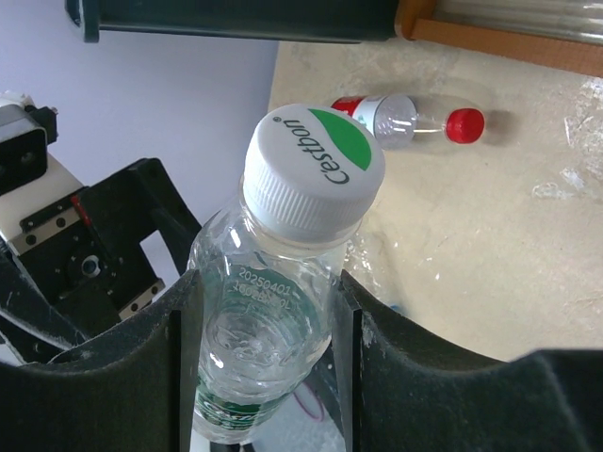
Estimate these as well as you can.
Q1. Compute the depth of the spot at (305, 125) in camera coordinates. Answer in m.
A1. The camera is 0.102 metres from the spot at (305, 125).

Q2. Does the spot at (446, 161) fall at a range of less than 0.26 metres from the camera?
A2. no

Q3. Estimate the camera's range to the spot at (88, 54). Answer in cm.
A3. It's 62.8 centimetres away.

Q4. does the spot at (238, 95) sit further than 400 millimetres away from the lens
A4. yes

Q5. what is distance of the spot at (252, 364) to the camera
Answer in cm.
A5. The depth is 13.9 centimetres.

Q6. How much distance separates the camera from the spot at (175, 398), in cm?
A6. 9.0 centimetres or so.

